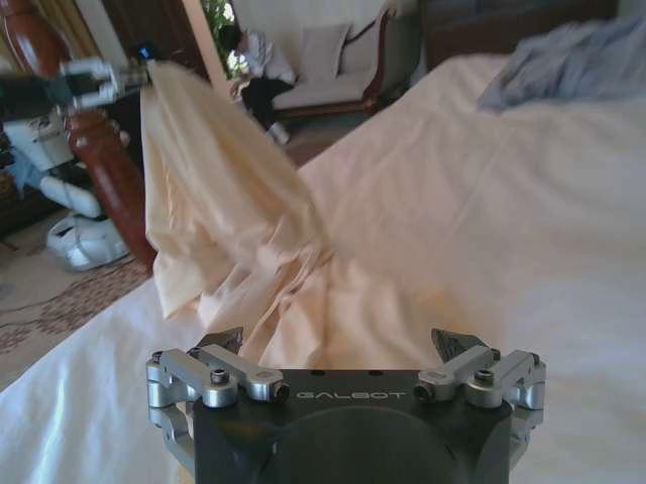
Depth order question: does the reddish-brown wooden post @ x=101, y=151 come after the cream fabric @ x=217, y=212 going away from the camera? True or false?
True

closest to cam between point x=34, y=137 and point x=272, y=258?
Point x=272, y=258

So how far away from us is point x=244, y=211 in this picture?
0.442 metres

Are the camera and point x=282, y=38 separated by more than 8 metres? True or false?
False

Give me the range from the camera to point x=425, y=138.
0.855 metres

